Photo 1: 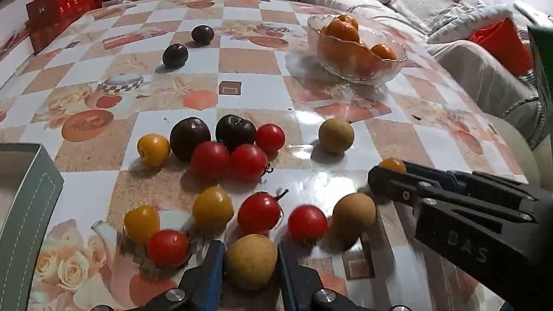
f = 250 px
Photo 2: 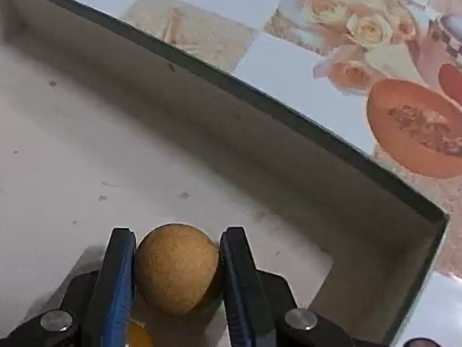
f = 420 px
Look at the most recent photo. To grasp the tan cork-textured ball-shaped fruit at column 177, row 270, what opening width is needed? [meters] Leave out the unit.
0.022
